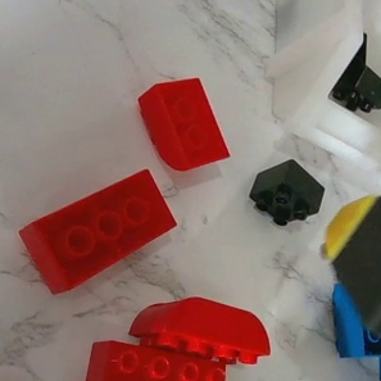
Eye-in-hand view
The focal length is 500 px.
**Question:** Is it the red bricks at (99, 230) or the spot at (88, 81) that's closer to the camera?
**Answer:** Going with the red bricks at (99, 230).

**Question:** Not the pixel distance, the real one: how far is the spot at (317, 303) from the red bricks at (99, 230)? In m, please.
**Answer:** It comes to 0.167 meters.

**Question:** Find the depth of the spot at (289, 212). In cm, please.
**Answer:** It's roughly 30.5 centimeters from the lens.

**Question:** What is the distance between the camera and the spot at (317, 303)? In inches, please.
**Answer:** 12.7 inches.

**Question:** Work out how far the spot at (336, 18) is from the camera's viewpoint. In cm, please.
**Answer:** 29.8 centimeters.

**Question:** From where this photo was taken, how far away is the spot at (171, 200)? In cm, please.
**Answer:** About 27.7 centimeters from the camera.

